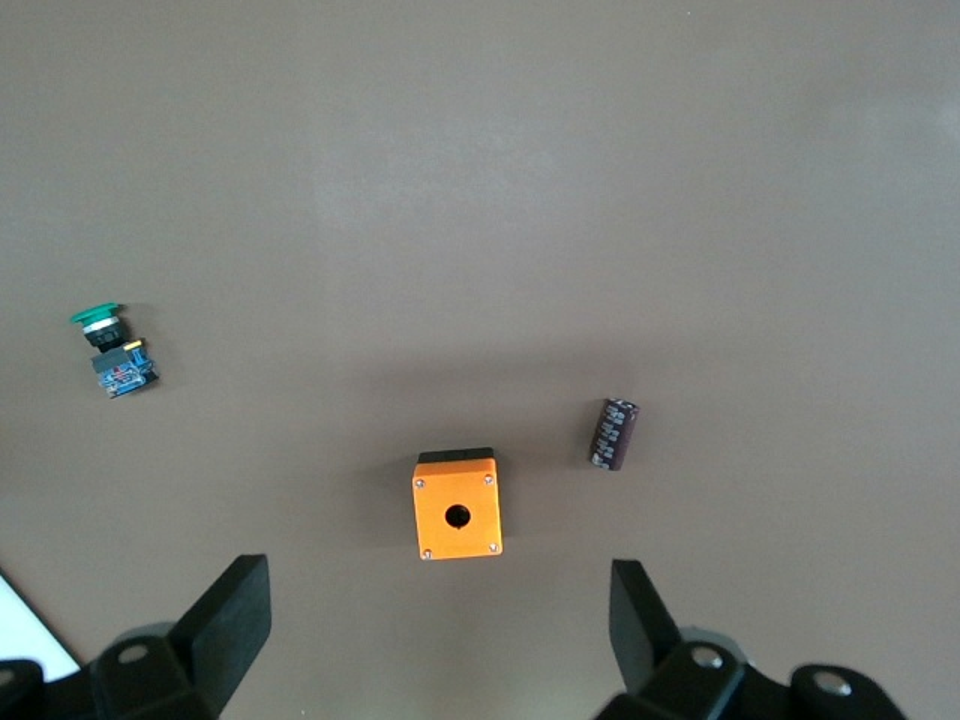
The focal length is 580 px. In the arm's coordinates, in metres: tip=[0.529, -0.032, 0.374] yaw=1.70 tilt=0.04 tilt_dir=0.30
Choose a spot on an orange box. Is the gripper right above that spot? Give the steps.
Orange box: pixel (456, 510)
Where the gripper would land: (465, 363)
Gap right in the picture ~ -0.009 m
Gap up in the picture ~ -0.125 m
Picture right, in the arm's axes = (cos(yaw), sin(yaw)) = (cos(1.70), sin(1.70)) = (-0.129, 0.992)
Picture up, in the arm's axes = (-sin(yaw), cos(yaw)) = (-0.992, -0.129)
Move = gap right * picture right + gap up * picture up = -0.009 * (-0.129, 0.992) + (-0.125) * (-0.992, -0.129) = (0.125, 0.007) m
Goal = tip + move = (0.529, -0.032) + (0.125, 0.007) = (0.654, -0.025) m
Distance to move = sqrt(0.125**2 + 0.007**2) = 0.125 m
Lined up (within 0.02 m)? 0.125 >= 0.02, so no
